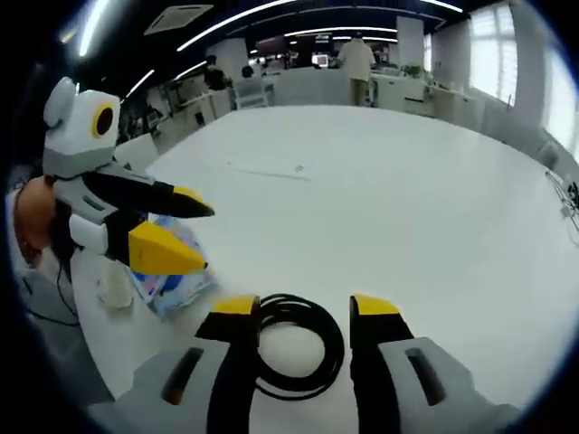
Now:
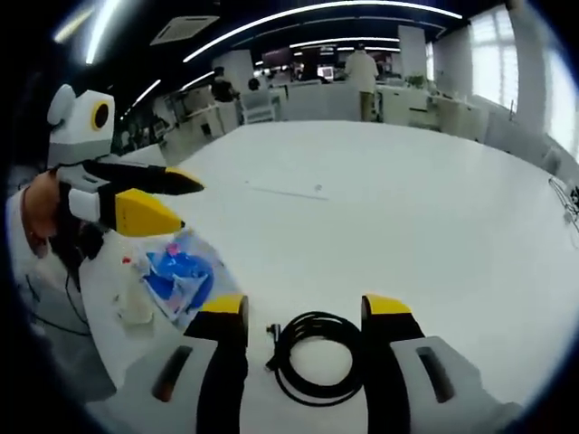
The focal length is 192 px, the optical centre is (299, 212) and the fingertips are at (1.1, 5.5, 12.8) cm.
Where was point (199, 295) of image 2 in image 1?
[173, 277]
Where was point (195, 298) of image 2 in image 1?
[168, 280]
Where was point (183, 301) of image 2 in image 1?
[157, 282]
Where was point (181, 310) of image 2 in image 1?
[155, 292]
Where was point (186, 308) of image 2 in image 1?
[161, 290]
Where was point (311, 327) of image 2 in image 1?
[279, 312]
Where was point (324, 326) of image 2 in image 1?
[292, 311]
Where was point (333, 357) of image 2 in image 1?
[303, 345]
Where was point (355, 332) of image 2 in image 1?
[326, 319]
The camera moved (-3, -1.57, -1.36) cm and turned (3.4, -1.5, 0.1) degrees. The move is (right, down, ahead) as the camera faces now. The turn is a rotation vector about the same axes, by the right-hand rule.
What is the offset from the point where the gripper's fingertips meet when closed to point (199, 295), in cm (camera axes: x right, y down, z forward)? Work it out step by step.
Match in image 1: (173, 277)
Lens distortion: too large to triangulate
Depth ≈ 24.1 cm
Right of the camera ≈ -15.0 cm
Down from the camera ≈ 12.6 cm
Offset = (right, down, depth) - fingertips = (-15.0, 12.6, 24.1) - (1.1, 5.5, 12.8) = (-16.1, 7.1, 11.3) cm
Between the fingers? no
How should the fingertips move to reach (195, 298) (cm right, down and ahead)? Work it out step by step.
Match in image 1: (168, 280)
Lens distortion: too large to triangulate
Depth ≈ 23.5 cm
Right of the camera ≈ -15.6 cm
Down from the camera ≈ 13.0 cm
Offset = (right, down, depth) - fingertips = (-15.6, 13.0, 23.5) - (1.1, 5.5, 12.8) = (-16.7, 7.5, 10.7) cm
Between the fingers? no
